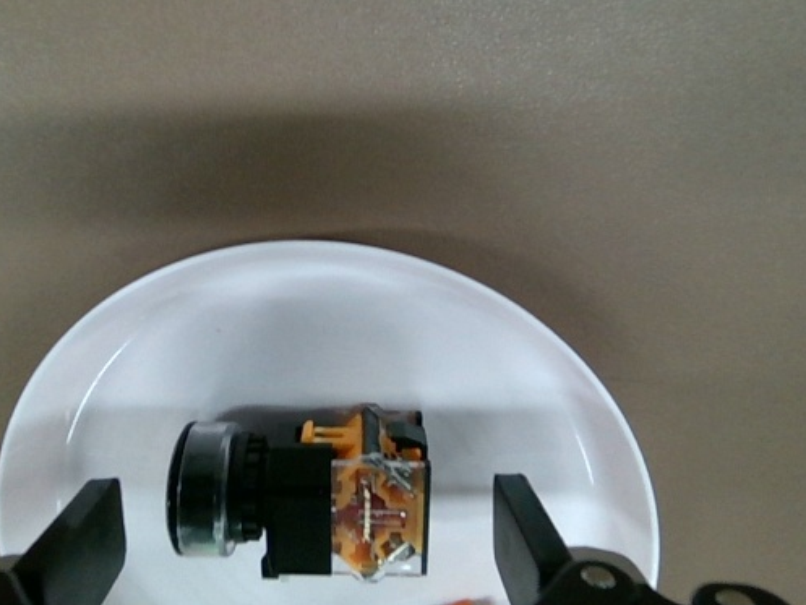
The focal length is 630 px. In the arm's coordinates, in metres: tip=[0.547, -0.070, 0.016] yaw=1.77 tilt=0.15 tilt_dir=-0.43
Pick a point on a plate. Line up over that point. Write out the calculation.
Plate: at (289, 321)
Spot straight below the gripper: (307, 487)
Error right in the picture ≈ -0.007 m
Error up in the picture ≈ 0.038 m
Picture right, in the arm's axes = (cos(yaw), sin(yaw)) = (cos(1.77), sin(1.77)) = (-0.198, 0.980)
Picture up, in the arm's axes = (-sin(yaw), cos(yaw)) = (-0.980, -0.198)
Move = error right · picture right + error up · picture up = -0.007 · (-0.198, 0.980) + 0.038 · (-0.980, -0.198) = (-0.036, -0.014) m
New position = tip + move = (0.547, -0.070) + (-0.036, -0.014) = (0.511, -0.084) m
Distance to move = √((-0.036)² + (-0.014)²) = 0.039 m
Lined up already (within 0.02 m)? 0.039 ≥ 0.02, so no
